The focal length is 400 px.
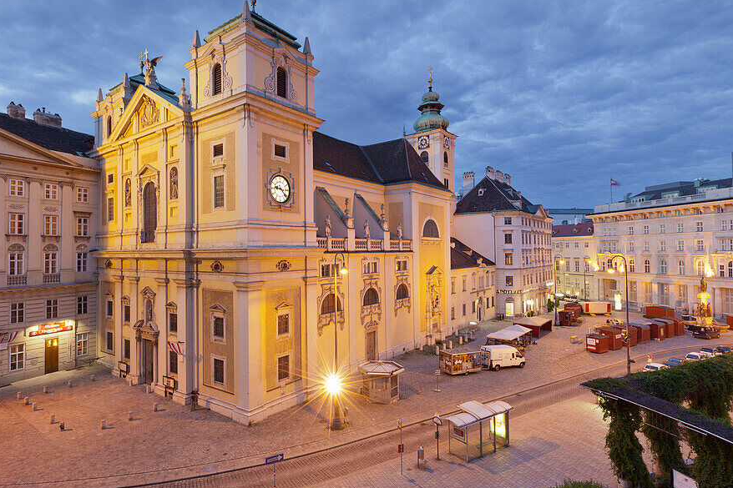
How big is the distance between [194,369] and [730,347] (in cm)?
4741

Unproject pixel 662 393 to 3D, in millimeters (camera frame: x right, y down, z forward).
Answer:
(11205, 5707, 16222)

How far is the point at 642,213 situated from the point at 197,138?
64.8m

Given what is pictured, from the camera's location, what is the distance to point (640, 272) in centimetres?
6410

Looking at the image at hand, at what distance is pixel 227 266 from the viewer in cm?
2225

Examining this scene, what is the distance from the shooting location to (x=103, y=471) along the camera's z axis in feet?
54.0

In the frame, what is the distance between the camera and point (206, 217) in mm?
23597

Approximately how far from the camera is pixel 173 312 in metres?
25.0

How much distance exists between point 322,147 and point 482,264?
90.0 ft

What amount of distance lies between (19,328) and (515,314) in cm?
5400

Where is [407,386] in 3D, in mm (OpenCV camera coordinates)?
(2760, 10013, 28291)

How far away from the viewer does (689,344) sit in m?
43.1

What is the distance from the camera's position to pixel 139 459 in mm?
17498

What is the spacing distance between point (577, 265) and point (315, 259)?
64443 millimetres

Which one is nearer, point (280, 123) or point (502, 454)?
point (502, 454)

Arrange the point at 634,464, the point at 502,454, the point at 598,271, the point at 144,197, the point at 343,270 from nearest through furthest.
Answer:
the point at 634,464 → the point at 502,454 → the point at 343,270 → the point at 144,197 → the point at 598,271

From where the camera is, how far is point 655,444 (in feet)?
52.0

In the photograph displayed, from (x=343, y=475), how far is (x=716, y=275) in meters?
59.9

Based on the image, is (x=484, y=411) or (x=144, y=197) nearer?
(x=484, y=411)

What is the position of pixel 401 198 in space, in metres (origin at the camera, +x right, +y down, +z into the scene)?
(3.07, -4.33, 37.76)

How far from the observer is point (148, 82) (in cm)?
2701

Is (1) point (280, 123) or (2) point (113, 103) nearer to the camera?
(1) point (280, 123)

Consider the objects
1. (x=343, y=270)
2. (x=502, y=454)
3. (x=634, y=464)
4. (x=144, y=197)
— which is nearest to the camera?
(x=634, y=464)
